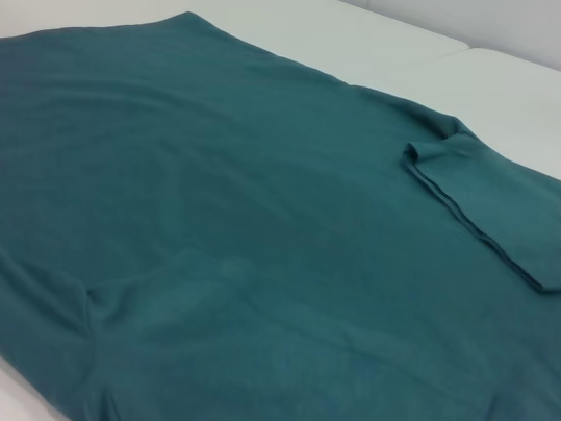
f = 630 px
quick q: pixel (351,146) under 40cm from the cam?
No.

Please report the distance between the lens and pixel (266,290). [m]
Its depth is about 0.360m.

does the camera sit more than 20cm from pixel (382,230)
Yes.

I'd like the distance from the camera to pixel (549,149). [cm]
Approximately 61.1cm.

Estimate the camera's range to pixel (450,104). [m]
The depth is 0.685m.

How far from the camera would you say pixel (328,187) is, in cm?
Maybe 48.2cm.

